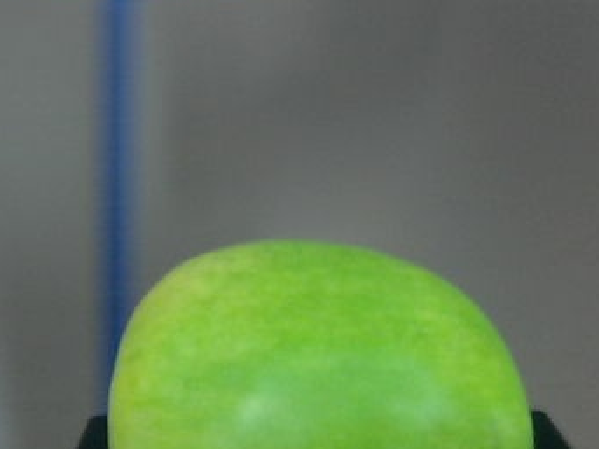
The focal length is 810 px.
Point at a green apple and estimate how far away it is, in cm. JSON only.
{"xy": [318, 414], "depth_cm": 12.9}
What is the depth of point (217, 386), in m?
0.132
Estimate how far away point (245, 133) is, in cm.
29.0
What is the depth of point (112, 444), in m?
0.138
